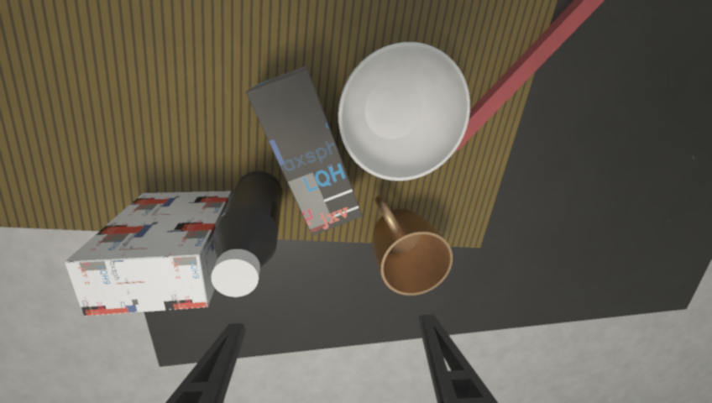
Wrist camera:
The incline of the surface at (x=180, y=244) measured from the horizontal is 90 degrees.
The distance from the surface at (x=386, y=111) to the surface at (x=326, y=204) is 12.6 cm.
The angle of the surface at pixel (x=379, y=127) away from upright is 90 degrees.
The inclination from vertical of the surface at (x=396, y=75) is 61 degrees.
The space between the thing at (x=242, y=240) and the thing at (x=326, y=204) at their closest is 2.1 cm.
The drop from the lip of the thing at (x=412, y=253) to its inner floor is 7.1 cm.
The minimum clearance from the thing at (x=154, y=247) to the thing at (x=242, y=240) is 0.5 cm.
